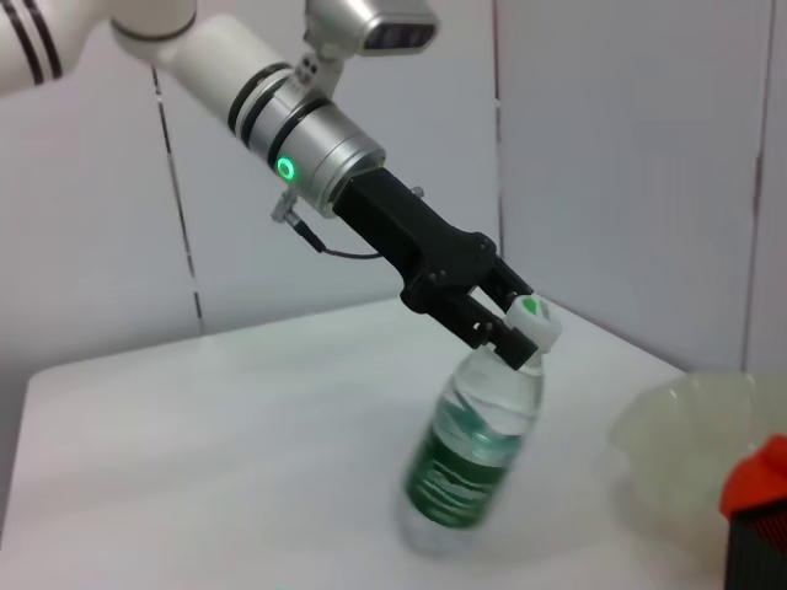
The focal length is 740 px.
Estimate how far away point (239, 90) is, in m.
0.439
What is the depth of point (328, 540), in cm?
51.8
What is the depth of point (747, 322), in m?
0.644
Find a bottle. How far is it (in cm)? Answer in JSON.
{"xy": [490, 402], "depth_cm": 44.2}
